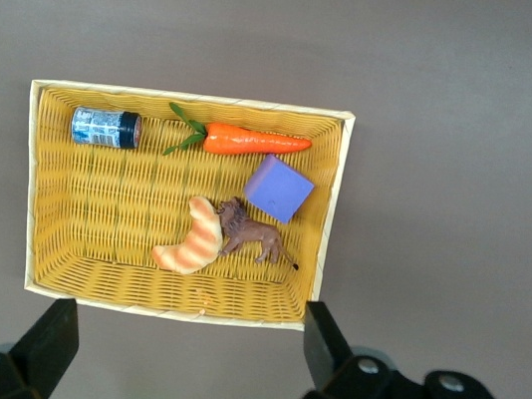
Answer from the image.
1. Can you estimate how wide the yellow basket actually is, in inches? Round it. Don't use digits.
fifteen inches
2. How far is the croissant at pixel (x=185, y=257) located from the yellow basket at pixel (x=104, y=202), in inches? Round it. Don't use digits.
six inches
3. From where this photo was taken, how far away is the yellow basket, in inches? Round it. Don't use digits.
twenty-two inches
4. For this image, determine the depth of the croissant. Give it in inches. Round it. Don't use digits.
twenty-one inches
